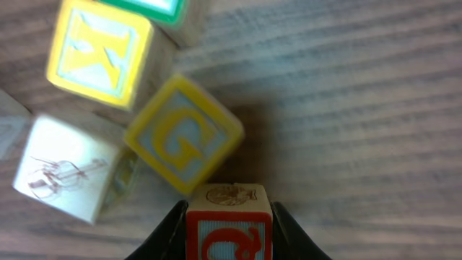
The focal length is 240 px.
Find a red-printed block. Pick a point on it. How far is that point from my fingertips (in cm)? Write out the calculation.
Where the fingertips would meet: pixel (228, 215), depth ≈ 9.5 cm
Red-printed block: pixel (229, 213), depth ≈ 7.7 cm
Forward = object depth - fingertip depth = 7.7 - 9.5 = -1.8 cm
Right of the fingertips ≈ 0.1 cm
Down from the fingertips ≈ -0.7 cm
Straight-line distance = √(forward² + right² + down²) = √((-1.8)² + 0.1² + (-0.7)²) = 1.9 cm
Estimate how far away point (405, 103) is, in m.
0.103
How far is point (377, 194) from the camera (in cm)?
10.8
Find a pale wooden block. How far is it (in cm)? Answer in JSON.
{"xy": [76, 174], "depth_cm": 8.1}
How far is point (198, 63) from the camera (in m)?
0.106
